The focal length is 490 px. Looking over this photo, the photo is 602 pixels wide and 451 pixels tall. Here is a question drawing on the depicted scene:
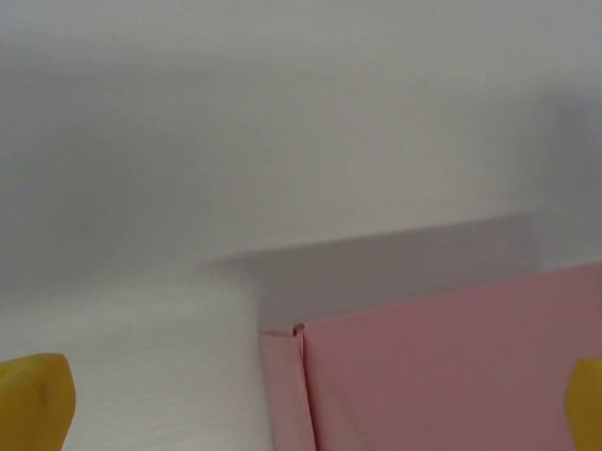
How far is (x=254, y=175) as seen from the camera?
20.6 centimetres

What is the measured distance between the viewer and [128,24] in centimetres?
19.9

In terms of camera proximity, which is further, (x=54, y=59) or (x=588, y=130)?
(x=588, y=130)

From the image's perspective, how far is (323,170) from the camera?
0.713 feet

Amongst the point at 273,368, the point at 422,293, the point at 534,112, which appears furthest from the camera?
the point at 534,112

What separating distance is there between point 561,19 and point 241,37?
209 mm

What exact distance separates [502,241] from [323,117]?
0.358 feet

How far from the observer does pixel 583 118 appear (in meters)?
0.284

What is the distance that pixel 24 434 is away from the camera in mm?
84

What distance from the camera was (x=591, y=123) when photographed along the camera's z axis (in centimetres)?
28.5

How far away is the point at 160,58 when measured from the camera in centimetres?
20.1

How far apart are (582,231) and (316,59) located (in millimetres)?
172

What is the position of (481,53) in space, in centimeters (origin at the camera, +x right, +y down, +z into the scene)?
(10.0, -9.5, 26.5)

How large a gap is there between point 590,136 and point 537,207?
67mm

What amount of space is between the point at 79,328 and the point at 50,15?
0.120 metres

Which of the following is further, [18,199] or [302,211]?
[302,211]

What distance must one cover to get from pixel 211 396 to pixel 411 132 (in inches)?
5.85

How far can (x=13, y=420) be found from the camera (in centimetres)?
8.1

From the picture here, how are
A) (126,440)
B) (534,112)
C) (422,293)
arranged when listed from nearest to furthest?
(126,440) < (422,293) < (534,112)

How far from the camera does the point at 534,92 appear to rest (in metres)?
0.274

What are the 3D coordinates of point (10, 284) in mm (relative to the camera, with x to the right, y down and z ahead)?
(-98, 20, 168)

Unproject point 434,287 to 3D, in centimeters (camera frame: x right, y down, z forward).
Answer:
(6.1, 2.8, 22.5)

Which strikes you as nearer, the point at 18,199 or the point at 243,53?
the point at 18,199
